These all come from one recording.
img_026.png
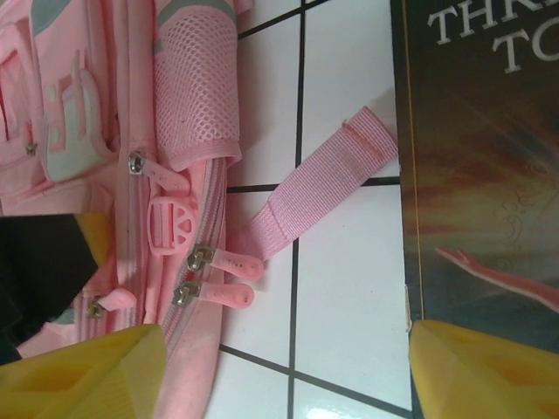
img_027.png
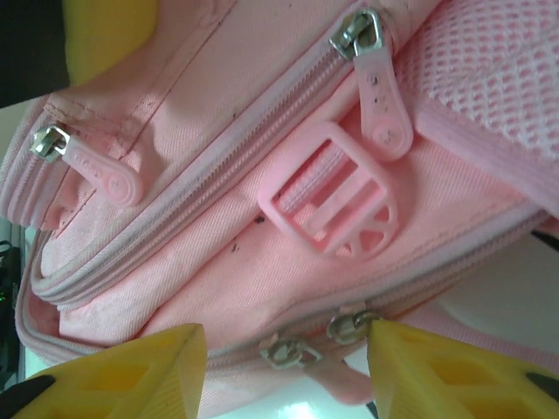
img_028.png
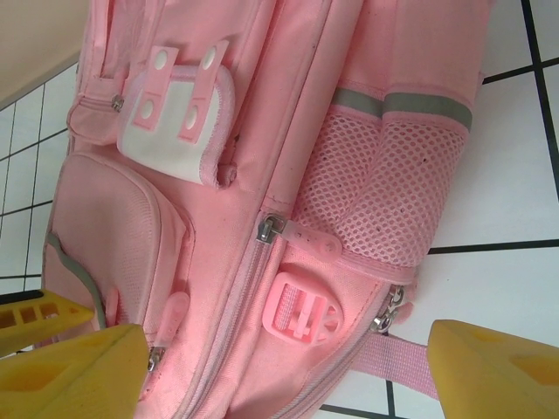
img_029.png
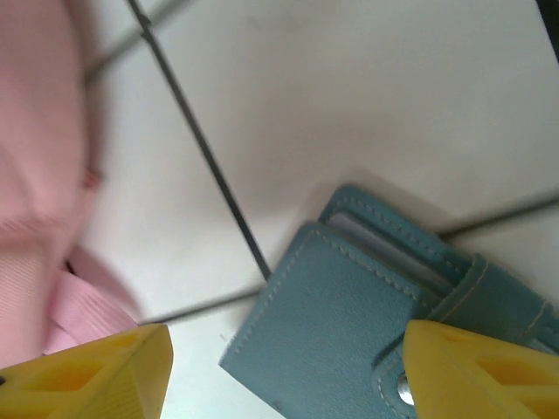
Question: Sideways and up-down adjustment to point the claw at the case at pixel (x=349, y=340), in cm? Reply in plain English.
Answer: That's 2.1 cm right and 1.4 cm down.

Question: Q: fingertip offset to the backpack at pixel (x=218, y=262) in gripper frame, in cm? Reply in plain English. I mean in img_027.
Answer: To get to the backpack at pixel (x=218, y=262): 2.2 cm left, 0.6 cm up and 2.8 cm forward.

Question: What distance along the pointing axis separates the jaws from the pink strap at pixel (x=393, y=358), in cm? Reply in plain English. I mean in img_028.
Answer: Estimated 8.3 cm.

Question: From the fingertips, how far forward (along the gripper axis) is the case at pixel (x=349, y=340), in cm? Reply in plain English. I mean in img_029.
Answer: The case at pixel (x=349, y=340): 1.3 cm.

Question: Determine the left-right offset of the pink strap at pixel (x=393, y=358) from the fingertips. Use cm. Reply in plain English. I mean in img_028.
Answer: 6.9 cm right, more or less.

